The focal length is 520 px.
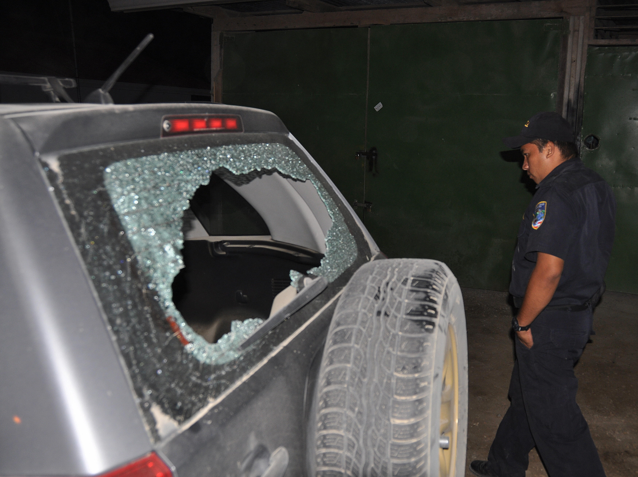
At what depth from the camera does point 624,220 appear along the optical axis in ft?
17.4

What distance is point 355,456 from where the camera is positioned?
4.52ft

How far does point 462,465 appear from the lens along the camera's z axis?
2064 millimetres

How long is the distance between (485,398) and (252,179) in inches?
91.4

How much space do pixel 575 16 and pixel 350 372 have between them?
4.77 meters

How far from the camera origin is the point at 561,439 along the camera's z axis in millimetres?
2256

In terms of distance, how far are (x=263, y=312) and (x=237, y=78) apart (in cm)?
442

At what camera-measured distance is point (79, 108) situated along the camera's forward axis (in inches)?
41.1

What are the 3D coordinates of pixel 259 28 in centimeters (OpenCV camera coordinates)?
(-70, -246, 603)

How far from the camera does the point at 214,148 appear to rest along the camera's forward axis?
4.48 ft

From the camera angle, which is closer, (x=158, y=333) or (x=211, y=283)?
(x=158, y=333)

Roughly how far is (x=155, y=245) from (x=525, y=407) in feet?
6.43

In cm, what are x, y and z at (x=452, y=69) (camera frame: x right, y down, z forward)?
(137, -174, 531)

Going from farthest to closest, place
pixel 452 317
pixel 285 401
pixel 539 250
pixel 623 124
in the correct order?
pixel 623 124
pixel 539 250
pixel 452 317
pixel 285 401

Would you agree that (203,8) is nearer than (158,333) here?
No

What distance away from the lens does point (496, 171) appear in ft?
17.6

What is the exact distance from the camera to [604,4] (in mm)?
5340

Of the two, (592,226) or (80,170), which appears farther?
(592,226)

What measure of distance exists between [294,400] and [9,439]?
2.14ft

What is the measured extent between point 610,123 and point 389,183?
2271mm

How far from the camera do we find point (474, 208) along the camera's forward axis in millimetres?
5508

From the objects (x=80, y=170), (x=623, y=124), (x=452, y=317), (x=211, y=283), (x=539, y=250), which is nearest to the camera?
(x=80, y=170)

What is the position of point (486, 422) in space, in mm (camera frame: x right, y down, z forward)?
(1029, 1132, 3172)
